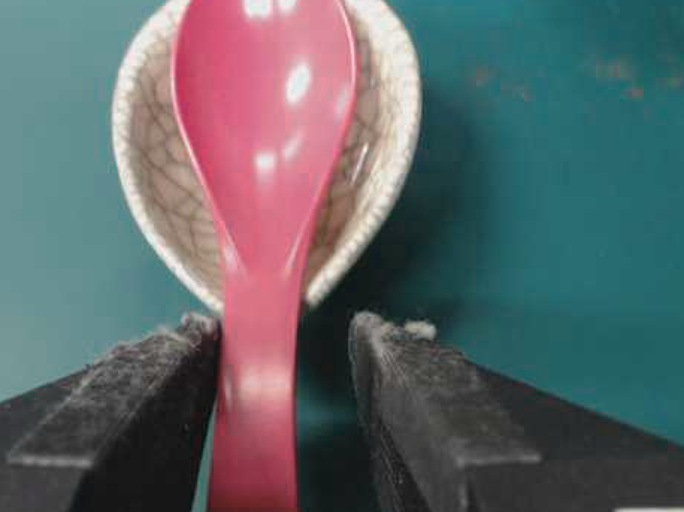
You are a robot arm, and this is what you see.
The distance from the camera to point (453, 102) is 231 millimetres.
The direct distance between the spoon at (262, 188) and point (8, 370) works out to 64 millimetres.
Taking depth into account, point (541, 138) and point (26, 108) are 124 millimetres apart.
From where the picture was taken, the spoon at (262, 188) is about 192 millimetres away.
From the look of it, point (541, 138) is 224 millimetres from the camera.
